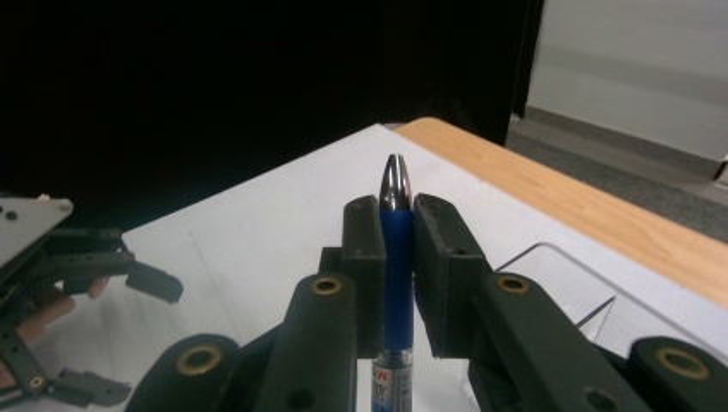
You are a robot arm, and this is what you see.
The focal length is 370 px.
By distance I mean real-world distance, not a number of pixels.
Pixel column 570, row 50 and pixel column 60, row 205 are 1.77 m apart.
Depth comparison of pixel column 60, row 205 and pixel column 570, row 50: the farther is pixel column 570, row 50.
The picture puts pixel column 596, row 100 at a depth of 1.52 m.
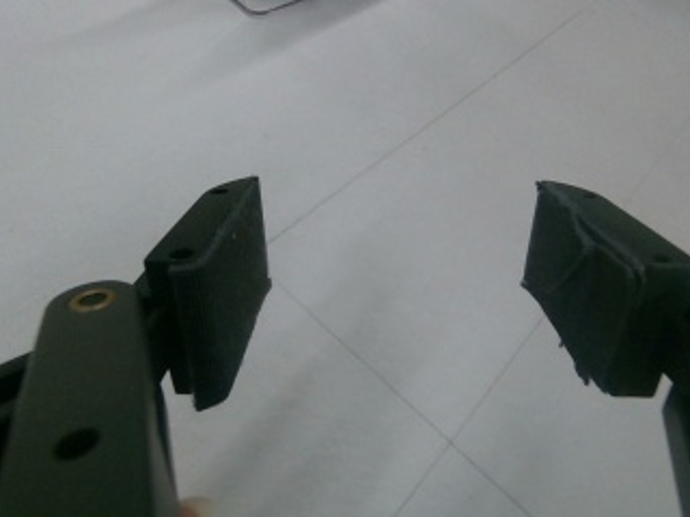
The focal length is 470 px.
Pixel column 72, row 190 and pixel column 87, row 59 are 0.08 m apart.
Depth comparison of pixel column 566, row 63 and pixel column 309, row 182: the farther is pixel column 566, row 63.
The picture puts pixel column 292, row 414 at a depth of 0.14 m.
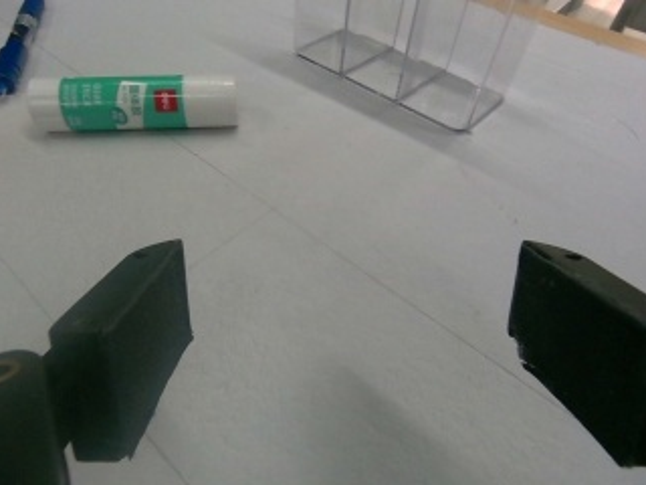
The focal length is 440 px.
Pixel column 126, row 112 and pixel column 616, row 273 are 0.23 m apart.
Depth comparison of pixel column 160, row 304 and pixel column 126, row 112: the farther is pixel column 126, row 112.
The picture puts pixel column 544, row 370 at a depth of 0.09 m.
